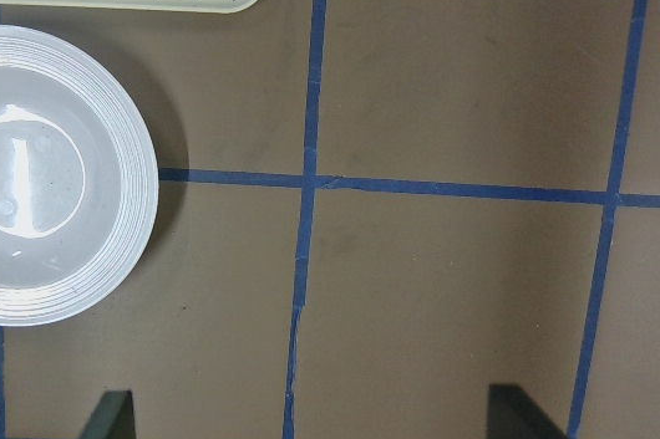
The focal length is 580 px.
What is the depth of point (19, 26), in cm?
43.5
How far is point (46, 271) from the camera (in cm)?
44.7
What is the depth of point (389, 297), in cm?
46.5
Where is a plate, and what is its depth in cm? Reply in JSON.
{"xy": [10, 178], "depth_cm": 44.9}
